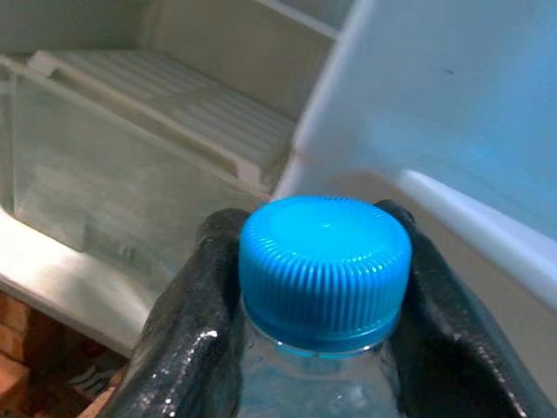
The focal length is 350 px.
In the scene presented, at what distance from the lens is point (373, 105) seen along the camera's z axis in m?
0.12

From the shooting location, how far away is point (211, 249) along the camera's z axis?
7.2 centimetres

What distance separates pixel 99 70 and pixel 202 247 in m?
0.46

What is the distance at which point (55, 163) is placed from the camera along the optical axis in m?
0.46

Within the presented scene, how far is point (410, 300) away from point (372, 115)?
0.08 m

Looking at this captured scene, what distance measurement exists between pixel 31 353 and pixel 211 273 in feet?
2.09

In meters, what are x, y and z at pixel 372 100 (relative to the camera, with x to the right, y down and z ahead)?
(0.033, -0.037, 0.120)

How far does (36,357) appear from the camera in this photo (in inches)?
21.67

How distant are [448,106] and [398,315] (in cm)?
9.1

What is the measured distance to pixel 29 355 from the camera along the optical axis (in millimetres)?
532

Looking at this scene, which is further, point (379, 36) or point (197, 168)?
point (197, 168)

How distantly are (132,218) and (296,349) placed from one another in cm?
45.4

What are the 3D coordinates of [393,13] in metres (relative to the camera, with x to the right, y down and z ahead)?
(0.037, -0.061, 0.108)

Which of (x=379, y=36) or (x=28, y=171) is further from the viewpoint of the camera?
(x=28, y=171)

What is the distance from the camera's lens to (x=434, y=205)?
0.10 metres

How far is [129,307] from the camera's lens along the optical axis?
47.0 centimetres

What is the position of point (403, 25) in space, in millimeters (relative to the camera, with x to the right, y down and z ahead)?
(40, -58, 111)

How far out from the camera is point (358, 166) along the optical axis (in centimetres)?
12.6

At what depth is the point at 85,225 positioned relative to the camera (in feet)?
1.62

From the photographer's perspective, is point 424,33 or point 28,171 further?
point 28,171

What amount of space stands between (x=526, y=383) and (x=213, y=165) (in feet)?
1.23
